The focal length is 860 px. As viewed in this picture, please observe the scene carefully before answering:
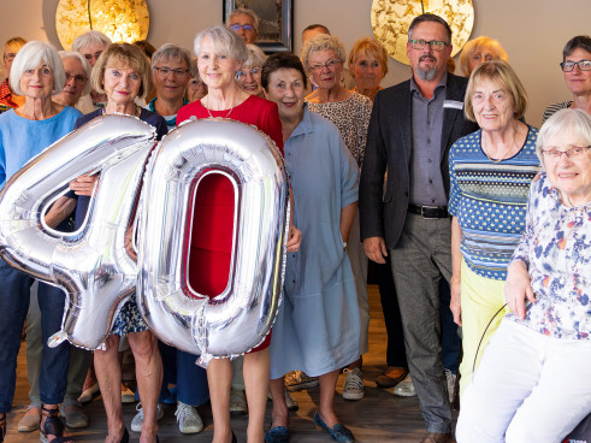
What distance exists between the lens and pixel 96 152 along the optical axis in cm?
265

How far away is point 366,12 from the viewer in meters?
7.82

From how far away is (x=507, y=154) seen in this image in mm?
2859

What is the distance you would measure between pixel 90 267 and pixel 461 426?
1202mm

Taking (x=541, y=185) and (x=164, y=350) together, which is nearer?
(x=541, y=185)

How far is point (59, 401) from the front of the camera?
3355mm

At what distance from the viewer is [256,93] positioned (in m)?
3.73

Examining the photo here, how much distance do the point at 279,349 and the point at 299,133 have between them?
0.87 meters

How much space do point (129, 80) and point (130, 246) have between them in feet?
2.37

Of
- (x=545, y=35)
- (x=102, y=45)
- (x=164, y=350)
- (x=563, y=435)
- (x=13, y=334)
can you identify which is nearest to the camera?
(x=563, y=435)

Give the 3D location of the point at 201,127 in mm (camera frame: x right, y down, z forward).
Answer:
(-281, -283, 2556)

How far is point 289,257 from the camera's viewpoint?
11.2 ft

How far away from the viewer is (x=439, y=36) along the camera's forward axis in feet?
10.8

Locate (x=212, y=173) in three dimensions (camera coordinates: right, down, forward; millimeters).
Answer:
(-275, -158, 2837)

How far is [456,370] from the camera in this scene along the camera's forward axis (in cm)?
386

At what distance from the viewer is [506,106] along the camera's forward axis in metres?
2.82

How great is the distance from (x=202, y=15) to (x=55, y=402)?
17.7 ft

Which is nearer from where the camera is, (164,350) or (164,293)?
(164,293)

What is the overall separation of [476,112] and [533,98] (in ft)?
17.0

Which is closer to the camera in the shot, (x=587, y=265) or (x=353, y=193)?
(x=587, y=265)

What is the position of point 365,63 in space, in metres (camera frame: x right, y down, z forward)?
(0.42, -0.96, 5.19)

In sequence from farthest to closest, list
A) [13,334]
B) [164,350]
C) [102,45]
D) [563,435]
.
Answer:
[102,45] > [164,350] > [13,334] > [563,435]

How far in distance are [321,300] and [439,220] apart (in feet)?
1.88
